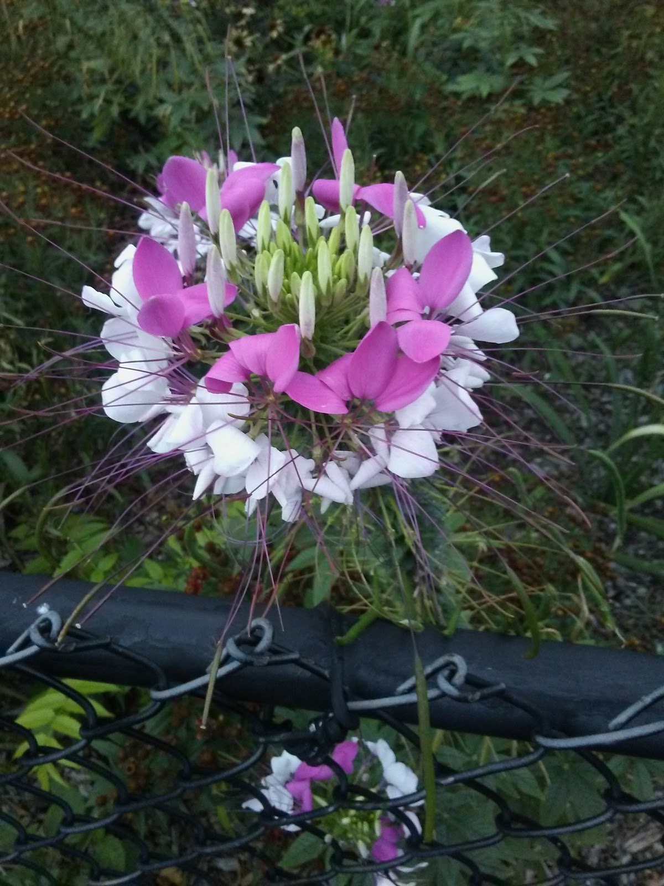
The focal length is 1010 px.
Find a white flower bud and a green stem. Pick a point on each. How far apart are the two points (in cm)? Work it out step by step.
White flower bud: pixel (186, 240), depth ≈ 32.1 cm
Green stem: pixel (425, 751), depth ≈ 30.9 cm
Gap in the image plane ≈ 17.5 cm
Depth gap = 32.1 - 30.9 = 1.2 cm
Total distance = sqrt(gap in the image plane^2 + depth gap^2) = sqrt(17.5^2 + 1.2^2) = 17.5 cm
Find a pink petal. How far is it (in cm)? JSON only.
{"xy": [446, 269], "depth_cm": 30.5}
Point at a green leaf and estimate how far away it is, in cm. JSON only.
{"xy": [616, 491], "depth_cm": 60.2}
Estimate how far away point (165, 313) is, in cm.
30.4
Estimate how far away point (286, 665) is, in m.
0.353
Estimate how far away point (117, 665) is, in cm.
35.9
